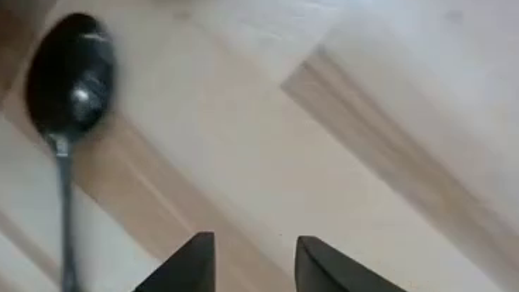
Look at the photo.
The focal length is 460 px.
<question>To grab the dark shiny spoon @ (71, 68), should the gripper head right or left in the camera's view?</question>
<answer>left</answer>
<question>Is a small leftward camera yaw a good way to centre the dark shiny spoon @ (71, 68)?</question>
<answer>yes</answer>
